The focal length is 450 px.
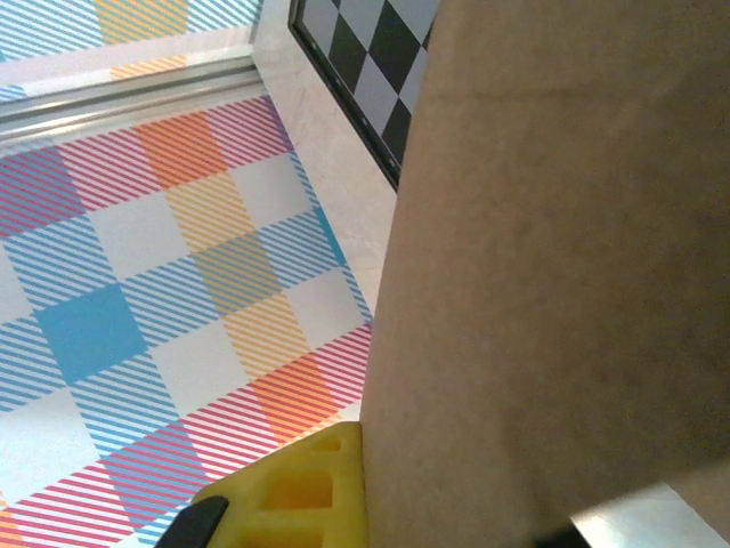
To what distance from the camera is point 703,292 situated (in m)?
0.036

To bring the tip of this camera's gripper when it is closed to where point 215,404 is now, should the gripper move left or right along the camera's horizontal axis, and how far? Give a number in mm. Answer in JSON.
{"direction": "left", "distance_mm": 174}

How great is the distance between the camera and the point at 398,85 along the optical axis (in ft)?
0.935

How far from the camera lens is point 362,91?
12.68 inches

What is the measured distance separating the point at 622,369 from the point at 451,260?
22 millimetres

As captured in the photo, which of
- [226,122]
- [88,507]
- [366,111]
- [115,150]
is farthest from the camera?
[226,122]

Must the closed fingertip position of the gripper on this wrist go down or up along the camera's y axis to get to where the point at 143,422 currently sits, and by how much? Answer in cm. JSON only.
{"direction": "down", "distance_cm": 13.1}

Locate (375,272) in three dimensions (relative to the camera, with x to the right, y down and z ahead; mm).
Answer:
(18, -4, 505)

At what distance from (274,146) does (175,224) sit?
172mm

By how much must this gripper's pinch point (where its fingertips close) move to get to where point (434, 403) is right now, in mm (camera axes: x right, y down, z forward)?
(7, -20, -39)

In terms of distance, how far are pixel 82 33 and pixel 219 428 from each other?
1.454ft

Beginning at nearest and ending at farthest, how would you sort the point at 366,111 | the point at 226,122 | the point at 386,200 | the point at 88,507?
the point at 366,111, the point at 386,200, the point at 88,507, the point at 226,122

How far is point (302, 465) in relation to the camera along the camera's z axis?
0.072m

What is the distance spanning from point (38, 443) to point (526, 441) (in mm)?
570

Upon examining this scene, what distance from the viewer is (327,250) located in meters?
0.622

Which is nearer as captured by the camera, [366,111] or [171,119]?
[366,111]

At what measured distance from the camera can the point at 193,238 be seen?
1.832 feet

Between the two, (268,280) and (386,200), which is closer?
(386,200)

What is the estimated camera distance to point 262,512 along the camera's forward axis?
2.36 inches

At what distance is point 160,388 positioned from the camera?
515 millimetres

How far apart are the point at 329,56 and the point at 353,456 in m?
0.332

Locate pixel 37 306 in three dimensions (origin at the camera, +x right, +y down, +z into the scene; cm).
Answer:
(-35.2, 3.4, 48.4)

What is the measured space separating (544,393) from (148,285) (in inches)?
21.85

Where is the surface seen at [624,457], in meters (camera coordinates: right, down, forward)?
(0.023, 0.016, 0.039)

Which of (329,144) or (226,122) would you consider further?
(226,122)

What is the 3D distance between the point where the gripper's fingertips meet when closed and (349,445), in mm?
15

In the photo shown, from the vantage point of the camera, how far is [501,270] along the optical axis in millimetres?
49
